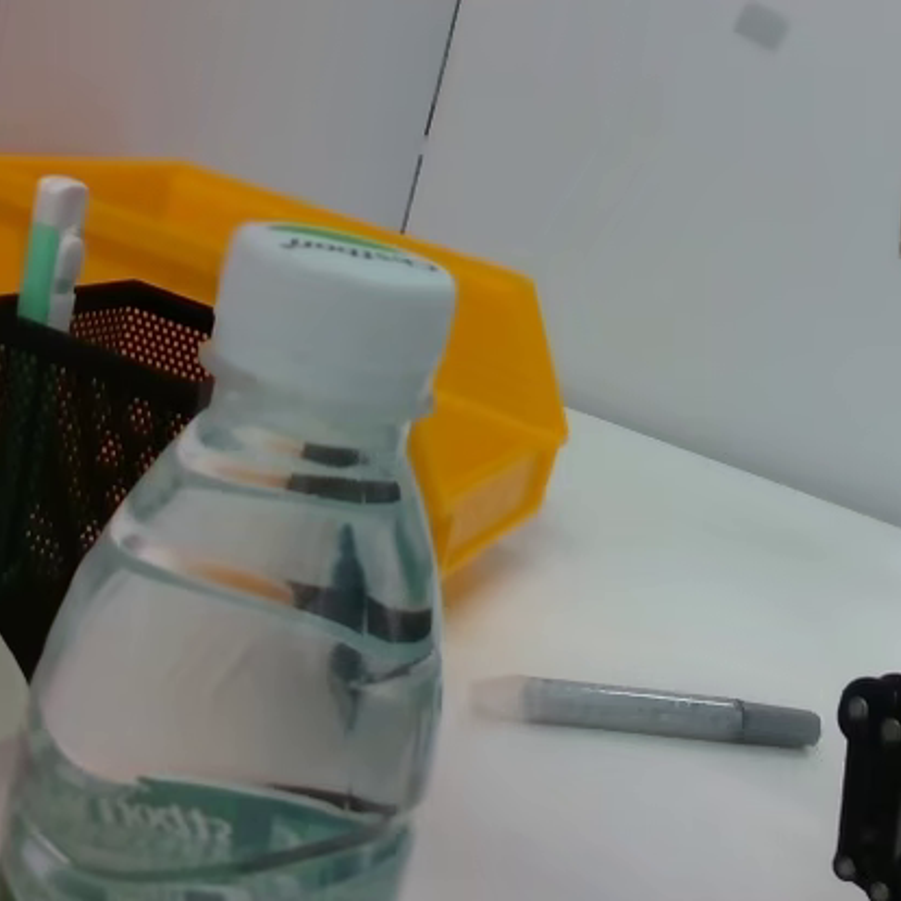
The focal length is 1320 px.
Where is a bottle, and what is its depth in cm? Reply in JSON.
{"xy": [273, 597], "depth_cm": 17.1}
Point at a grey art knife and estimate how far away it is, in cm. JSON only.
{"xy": [653, 712], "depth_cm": 45.8}
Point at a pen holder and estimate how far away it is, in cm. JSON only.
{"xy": [55, 436], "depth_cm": 35.6}
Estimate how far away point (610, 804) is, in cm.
41.1
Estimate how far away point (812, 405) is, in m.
0.812
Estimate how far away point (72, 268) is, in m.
0.358
